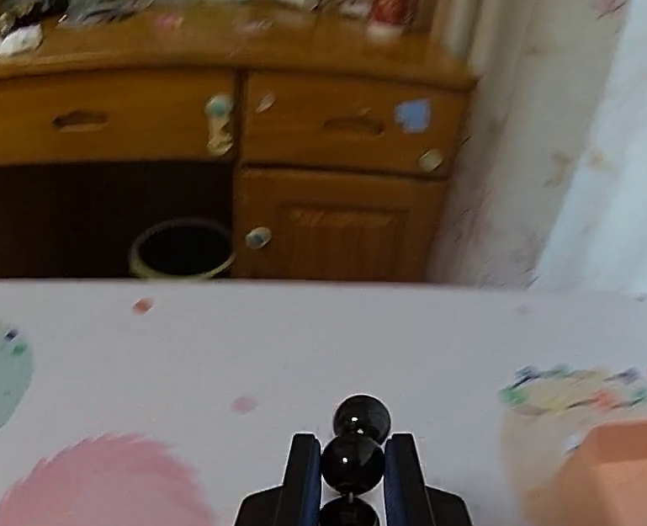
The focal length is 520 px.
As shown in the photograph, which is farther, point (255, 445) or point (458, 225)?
point (458, 225)

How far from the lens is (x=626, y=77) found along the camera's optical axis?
1.303 feet

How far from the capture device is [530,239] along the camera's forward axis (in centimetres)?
58.5

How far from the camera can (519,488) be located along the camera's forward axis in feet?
0.874

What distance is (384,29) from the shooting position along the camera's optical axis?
0.864 m

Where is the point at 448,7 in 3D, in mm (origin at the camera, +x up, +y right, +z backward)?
(476, 222, -856)

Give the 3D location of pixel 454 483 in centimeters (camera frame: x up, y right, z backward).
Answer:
(-12.4, 7.4, -26.8)

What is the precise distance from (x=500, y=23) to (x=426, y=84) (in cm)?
15.4

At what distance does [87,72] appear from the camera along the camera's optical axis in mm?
663

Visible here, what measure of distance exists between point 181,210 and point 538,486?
990mm

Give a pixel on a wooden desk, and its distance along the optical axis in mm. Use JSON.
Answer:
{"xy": [145, 146], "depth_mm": 746}

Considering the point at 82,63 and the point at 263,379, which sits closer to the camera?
the point at 263,379

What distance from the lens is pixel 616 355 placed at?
14.46 inches

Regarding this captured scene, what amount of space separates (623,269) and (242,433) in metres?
0.429

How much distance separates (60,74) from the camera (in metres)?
0.658

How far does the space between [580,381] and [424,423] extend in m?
0.135

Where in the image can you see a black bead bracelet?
(351, 518)

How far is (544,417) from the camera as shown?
312mm

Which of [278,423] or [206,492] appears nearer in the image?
[206,492]
